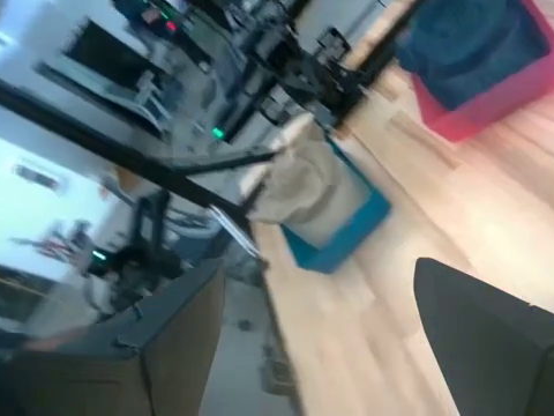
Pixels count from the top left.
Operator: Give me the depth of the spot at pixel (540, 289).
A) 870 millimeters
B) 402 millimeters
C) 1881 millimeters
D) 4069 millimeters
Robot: B)
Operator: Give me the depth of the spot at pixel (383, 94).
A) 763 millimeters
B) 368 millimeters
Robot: A)
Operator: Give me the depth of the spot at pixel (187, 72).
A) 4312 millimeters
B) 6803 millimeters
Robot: A)
